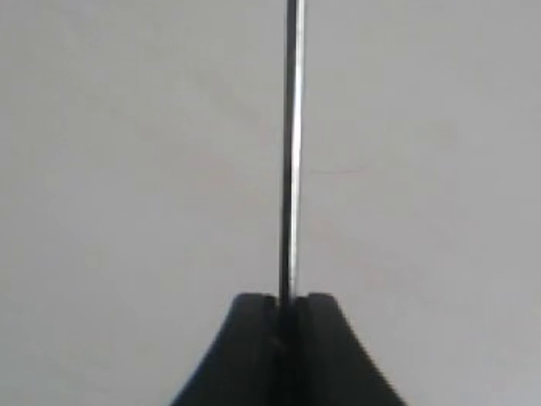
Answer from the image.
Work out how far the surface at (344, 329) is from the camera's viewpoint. 10.5 cm
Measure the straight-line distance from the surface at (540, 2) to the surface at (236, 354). 31.8 cm
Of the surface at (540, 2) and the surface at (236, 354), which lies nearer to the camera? the surface at (236, 354)
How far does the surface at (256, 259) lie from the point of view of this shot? 32.5 cm
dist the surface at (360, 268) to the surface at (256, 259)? 4.6 cm
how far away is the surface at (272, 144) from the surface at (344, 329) 22.8 cm
